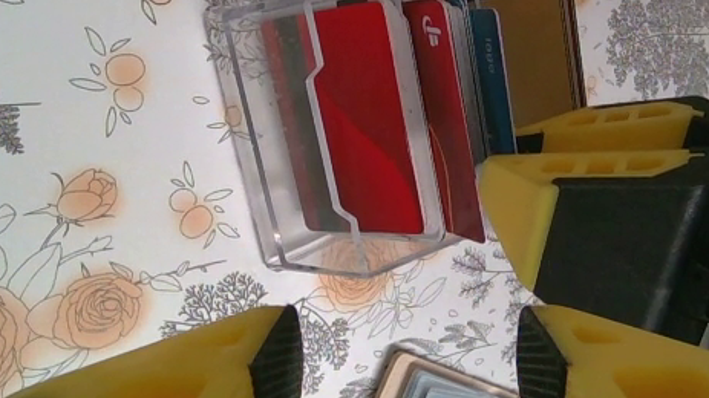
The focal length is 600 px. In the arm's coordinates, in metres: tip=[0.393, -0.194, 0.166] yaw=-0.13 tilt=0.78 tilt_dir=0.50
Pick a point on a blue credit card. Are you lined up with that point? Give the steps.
Blue credit card: at (487, 40)
Where the gripper would land if lowered straight down: (145, 207)
Offset right in the picture: about 0.086 m
Offset up in the picture: about 0.055 m
Picture right, in the arm's axes = (cos(yaw), sin(yaw)) = (cos(-0.13), sin(-0.13)) = (0.992, -0.130)
Picture up, in the arm's axes = (-sin(yaw), cos(yaw)) = (0.130, 0.992)
Move = offset right * picture right + offset up * picture up = 0.086 * (0.992, -0.130) + 0.055 * (0.130, 0.992) = (0.092, 0.043) m
New position = tip + move = (0.393, -0.194) + (0.092, 0.043) = (0.485, -0.151) m
Length of the move = sqrt(0.092^2 + 0.043^2) = 0.102 m
Lined up (within 0.02 m)? 0.102 >= 0.02, so no
